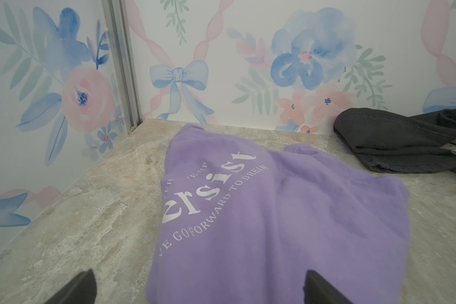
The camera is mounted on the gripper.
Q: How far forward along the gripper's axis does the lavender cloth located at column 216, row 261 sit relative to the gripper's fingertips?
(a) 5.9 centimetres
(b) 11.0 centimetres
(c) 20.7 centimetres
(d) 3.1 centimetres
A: (a)
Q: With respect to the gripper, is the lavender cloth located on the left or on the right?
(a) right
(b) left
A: (a)
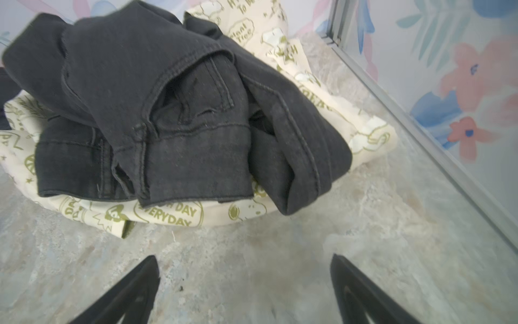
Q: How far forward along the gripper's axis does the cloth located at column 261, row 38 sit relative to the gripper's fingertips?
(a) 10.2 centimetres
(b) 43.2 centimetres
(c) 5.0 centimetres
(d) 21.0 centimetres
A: (d)
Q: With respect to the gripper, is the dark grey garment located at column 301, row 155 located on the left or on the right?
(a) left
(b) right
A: (b)
